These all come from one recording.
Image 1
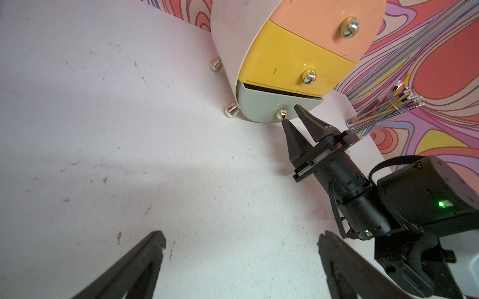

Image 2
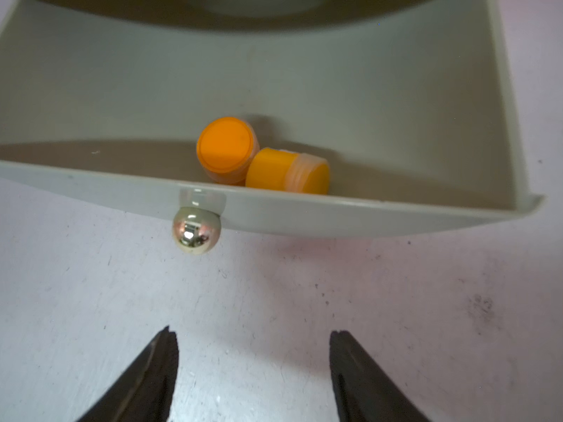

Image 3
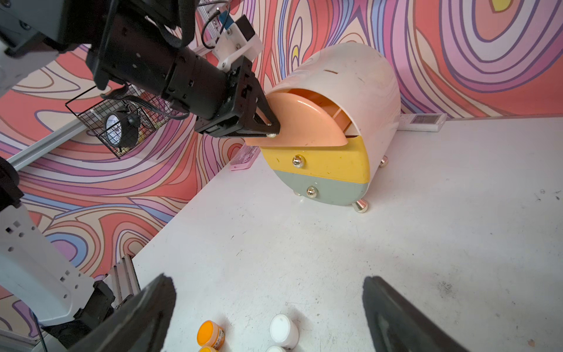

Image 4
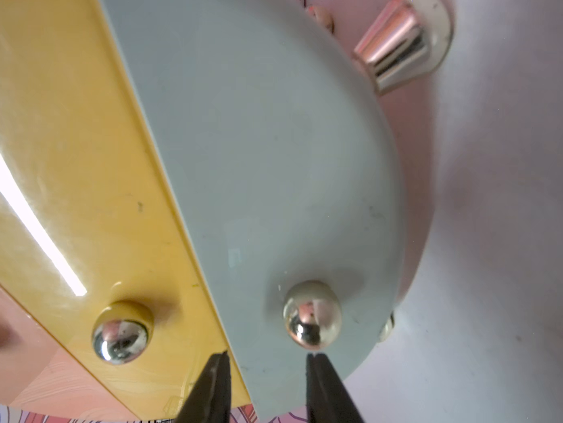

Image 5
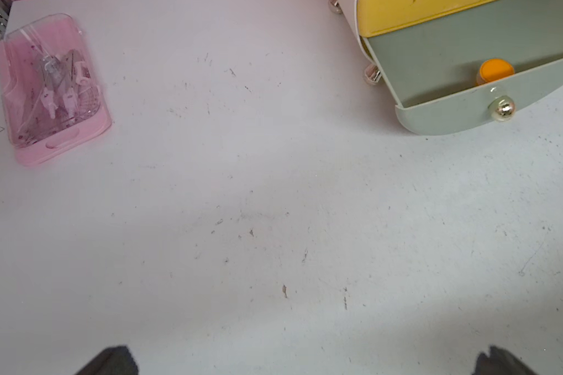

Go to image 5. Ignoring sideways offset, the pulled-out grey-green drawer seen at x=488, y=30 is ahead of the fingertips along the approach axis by 337 millimetres.
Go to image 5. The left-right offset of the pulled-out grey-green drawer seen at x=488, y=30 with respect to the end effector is 193 millimetres to the right.
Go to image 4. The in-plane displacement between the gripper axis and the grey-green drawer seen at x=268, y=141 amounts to 2 millimetres to the left and 72 millimetres up.
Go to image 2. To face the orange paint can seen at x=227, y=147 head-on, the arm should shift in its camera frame up.
